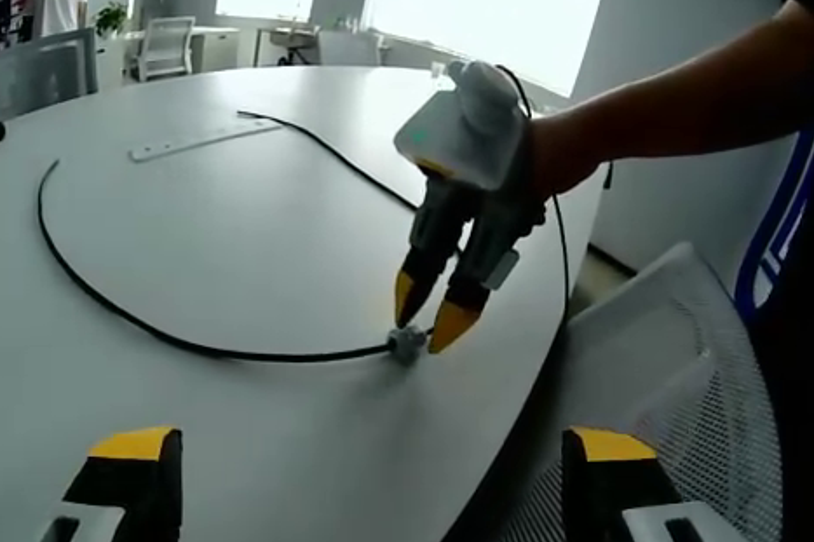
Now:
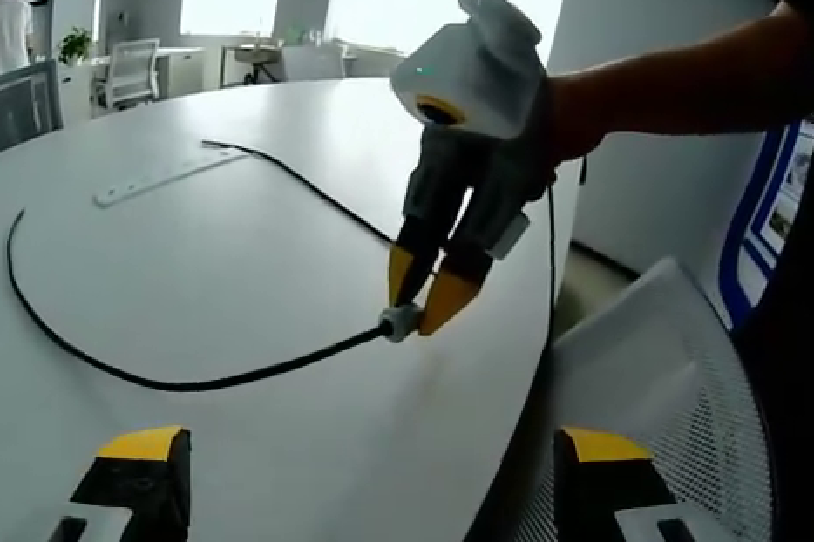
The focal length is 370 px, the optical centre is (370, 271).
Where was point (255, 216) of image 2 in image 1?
[286, 182]
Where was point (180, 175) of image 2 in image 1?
[215, 139]
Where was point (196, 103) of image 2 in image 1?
[230, 78]
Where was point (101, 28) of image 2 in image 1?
[136, 4]
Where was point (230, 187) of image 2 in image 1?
[264, 155]
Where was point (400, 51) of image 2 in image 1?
[435, 46]
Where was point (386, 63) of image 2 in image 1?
[419, 56]
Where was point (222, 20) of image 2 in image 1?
[258, 2]
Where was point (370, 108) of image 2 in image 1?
[402, 95]
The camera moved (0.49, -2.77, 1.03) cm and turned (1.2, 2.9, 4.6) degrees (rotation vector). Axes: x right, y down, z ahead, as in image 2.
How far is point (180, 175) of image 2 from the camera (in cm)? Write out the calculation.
Same point in image 1: (215, 139)
Lens distortion: too large to triangulate
Depth by eye ≈ 53.5 cm
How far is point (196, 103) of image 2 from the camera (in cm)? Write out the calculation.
Same point in image 1: (230, 78)
Lens distortion: too large to triangulate
Depth by eye ≈ 94.0 cm
